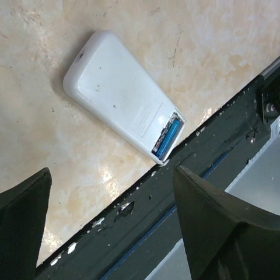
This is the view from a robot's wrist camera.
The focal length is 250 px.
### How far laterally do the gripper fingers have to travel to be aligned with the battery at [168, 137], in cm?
right: 5.4

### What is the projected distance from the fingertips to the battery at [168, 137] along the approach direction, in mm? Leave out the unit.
80

